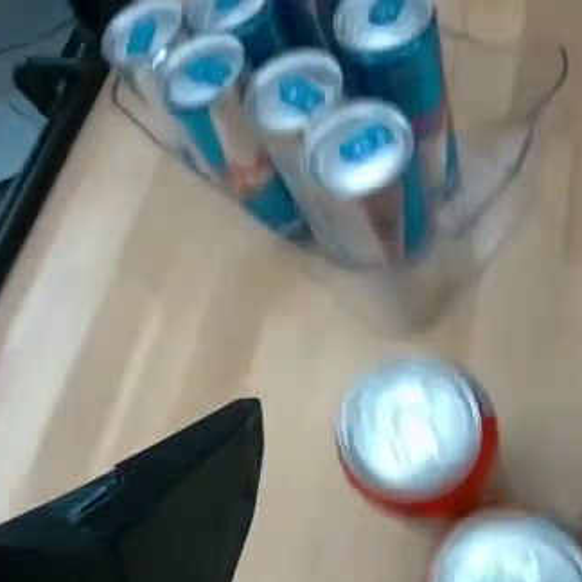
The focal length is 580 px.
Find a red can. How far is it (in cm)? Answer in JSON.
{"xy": [412, 437], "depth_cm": 21.3}
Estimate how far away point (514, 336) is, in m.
0.35
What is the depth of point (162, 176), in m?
0.47
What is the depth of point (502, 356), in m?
0.34
